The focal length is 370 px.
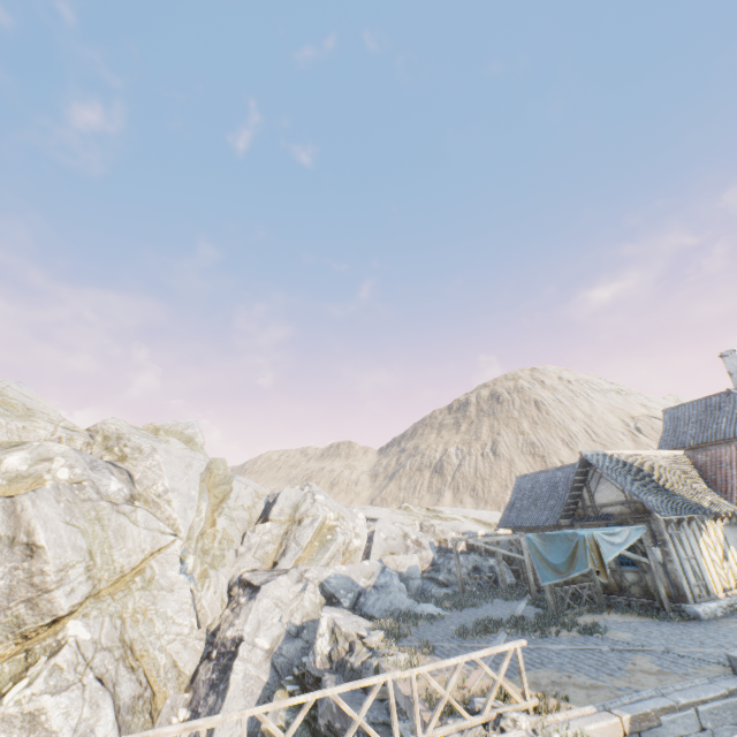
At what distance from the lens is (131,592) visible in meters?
16.4

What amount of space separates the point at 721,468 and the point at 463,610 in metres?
14.3

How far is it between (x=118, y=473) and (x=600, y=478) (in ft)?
81.6

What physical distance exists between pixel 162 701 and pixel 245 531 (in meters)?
9.20

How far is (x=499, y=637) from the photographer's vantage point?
1295 centimetres

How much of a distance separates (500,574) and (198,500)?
735 inches

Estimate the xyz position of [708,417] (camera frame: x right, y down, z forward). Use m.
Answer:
(21.05, 3.03, 22.80)

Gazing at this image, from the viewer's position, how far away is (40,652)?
13242mm

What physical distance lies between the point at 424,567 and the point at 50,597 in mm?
19685

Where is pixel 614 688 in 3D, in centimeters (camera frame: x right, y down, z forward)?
(573, 745, 859)

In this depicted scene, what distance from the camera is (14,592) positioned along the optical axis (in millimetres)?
13750

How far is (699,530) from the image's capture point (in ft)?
50.0

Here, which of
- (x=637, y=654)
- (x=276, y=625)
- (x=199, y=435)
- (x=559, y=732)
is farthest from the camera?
(x=199, y=435)

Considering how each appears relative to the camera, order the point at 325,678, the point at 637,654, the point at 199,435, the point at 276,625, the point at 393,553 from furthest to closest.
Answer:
the point at 199,435, the point at 393,553, the point at 276,625, the point at 325,678, the point at 637,654

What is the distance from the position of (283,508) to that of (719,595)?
72.6 feet

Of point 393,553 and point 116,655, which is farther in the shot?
point 393,553

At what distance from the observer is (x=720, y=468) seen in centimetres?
1802

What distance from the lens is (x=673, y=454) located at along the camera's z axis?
19.8 metres

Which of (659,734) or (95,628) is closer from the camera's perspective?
(659,734)

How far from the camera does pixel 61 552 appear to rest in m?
15.2

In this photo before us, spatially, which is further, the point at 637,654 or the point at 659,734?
the point at 637,654

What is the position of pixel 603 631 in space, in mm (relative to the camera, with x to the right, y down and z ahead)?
(7958, 8892, 12453)

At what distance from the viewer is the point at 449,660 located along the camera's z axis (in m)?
7.21
